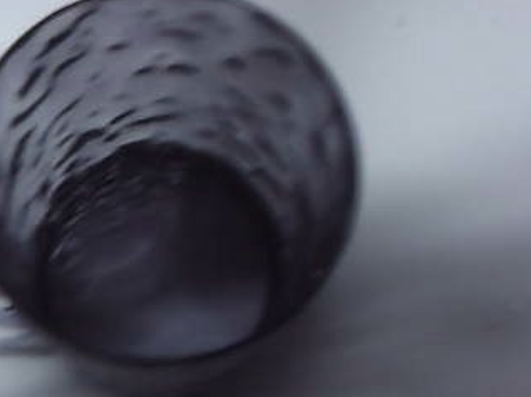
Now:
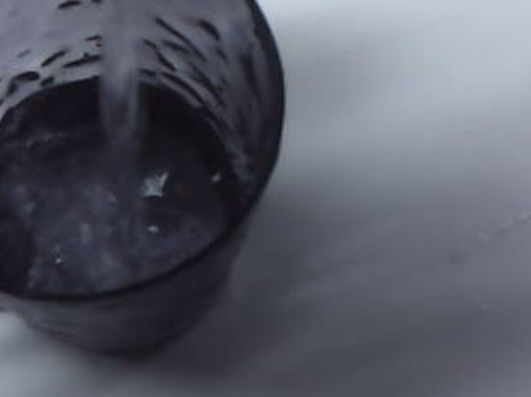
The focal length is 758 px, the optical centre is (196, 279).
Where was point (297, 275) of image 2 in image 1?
[333, 336]
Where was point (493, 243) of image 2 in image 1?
[524, 316]
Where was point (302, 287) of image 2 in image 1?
[338, 348]
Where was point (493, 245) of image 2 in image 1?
[524, 317]
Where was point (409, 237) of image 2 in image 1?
[443, 304]
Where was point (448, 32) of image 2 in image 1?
[485, 110]
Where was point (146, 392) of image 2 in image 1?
out of view
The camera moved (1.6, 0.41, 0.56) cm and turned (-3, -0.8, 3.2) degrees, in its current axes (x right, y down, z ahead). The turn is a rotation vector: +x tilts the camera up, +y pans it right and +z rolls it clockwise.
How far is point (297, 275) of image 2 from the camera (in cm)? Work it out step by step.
In image 1: (333, 336)
Lens distortion: small
With the camera's turn undone = (333, 336) rotated by (3, 0.8, -3.2) degrees = (345, 288)
Parallax in x = 345 - 297 = 48 px
Pixels from centre = 345 - 196 = 149 px
Depth = (focal length × move right - pixels from centre × move ahead) / parallax = (758 × 1.6 - 149 × 0.56) / 48 = (1212.8 - 83.44) / 48 = 1129.36 / 48 = 23.5 cm
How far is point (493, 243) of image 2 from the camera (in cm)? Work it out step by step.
In image 1: (524, 316)
Lens distortion: small
With the camera's turn undone = (524, 316) rotated by (3, 0.8, -3.2) degrees = (537, 258)
Parallax in x = 537 - 493 = 44 px
Pixels from centre = 537 - 196 = 341 px
Depth = (focal length × move right - pixels from centre × move ahead) / parallax = (758 × 1.6 - 341 × 0.56) / 44 = (1212.8 - 190.96) / 44 = 1021.84 / 44 = 23.2 cm
